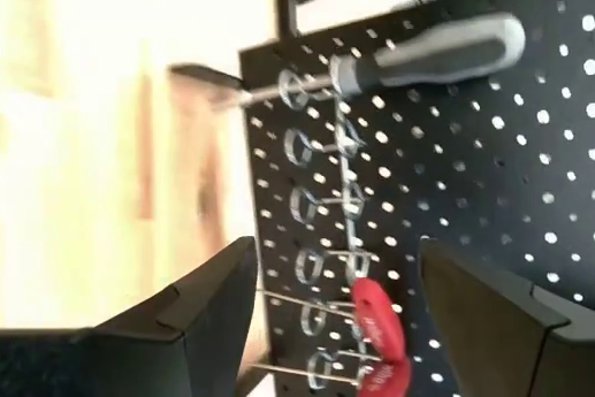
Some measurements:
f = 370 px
Report the horizontal and vertical correction that brings the gripper in line with the handle at (x=465, y=50).

7.4 centimeters to the right / 5.6 centimeters up.

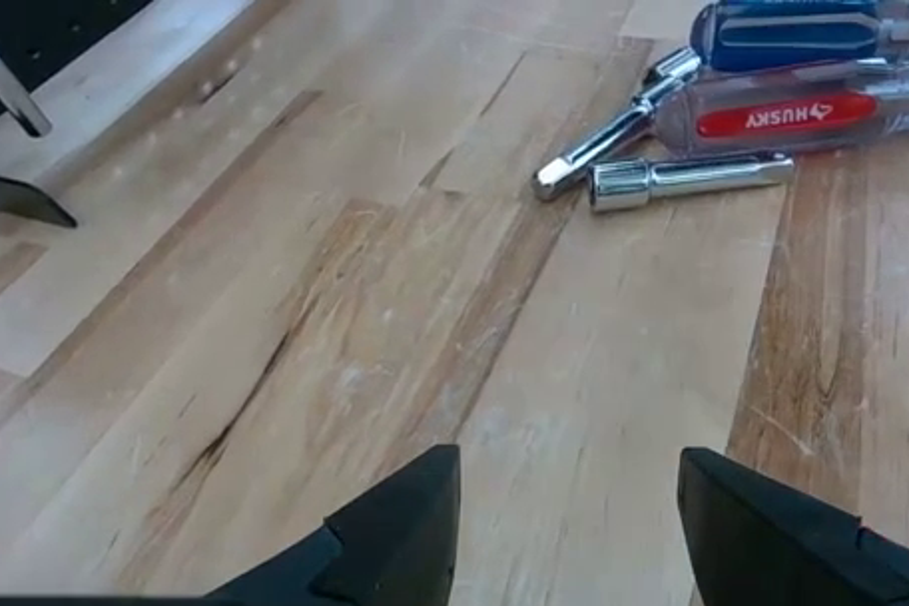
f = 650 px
Report the horizontal and vertical correction that brings the gripper in line with the blue screwdriver at (x=754, y=36).

7.9 centimeters to the right / 8.9 centimeters up.

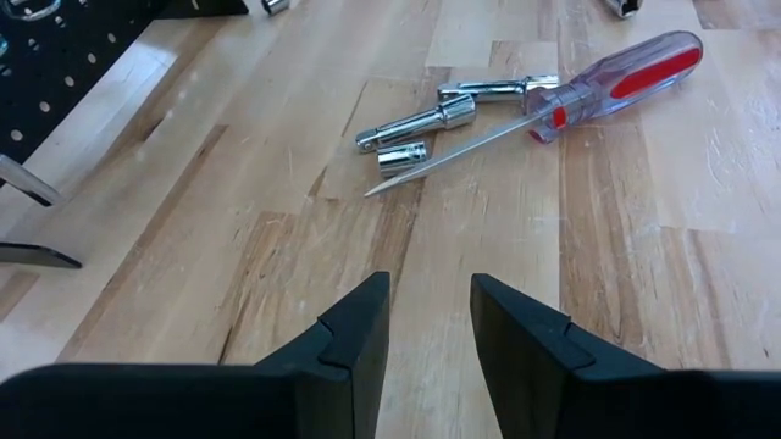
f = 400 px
Report the horizontal and vertical correction that brings the gripper in line with the thin shaft at (x=459, y=151).

2.6 centimeters to the right / 1.7 centimeters up.

